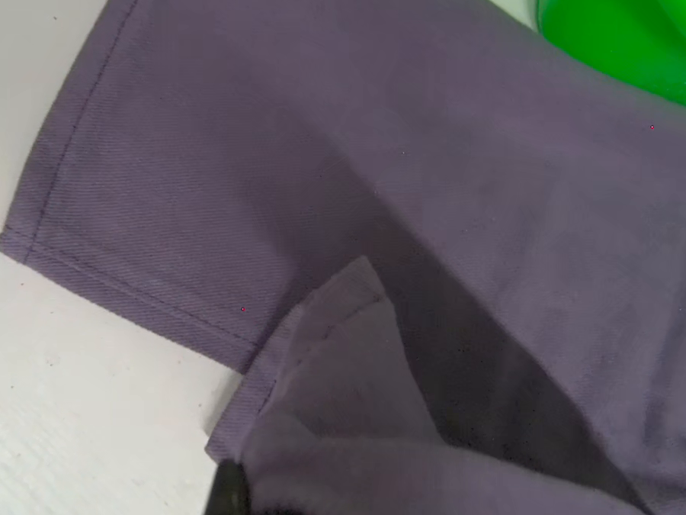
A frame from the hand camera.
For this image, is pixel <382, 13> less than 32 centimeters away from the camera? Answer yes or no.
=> yes
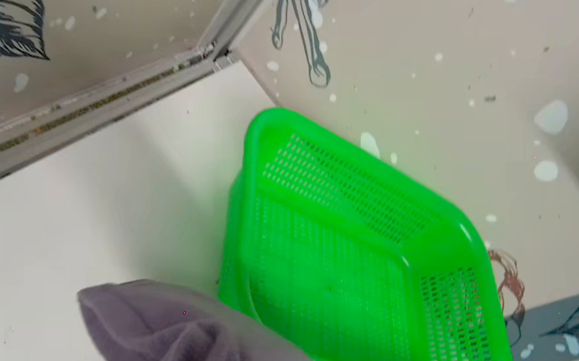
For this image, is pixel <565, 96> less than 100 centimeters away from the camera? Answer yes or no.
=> yes
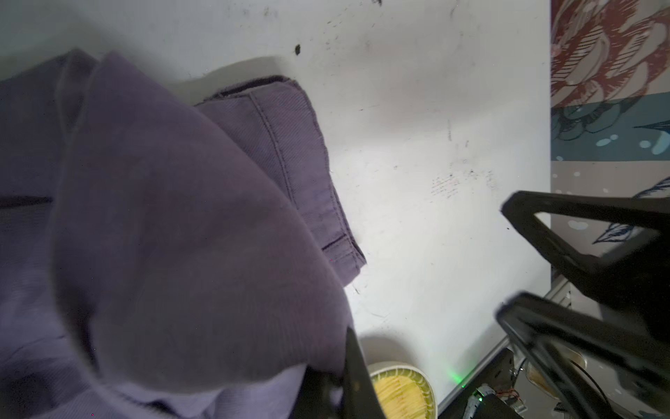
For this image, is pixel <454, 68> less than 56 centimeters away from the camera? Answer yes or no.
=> yes
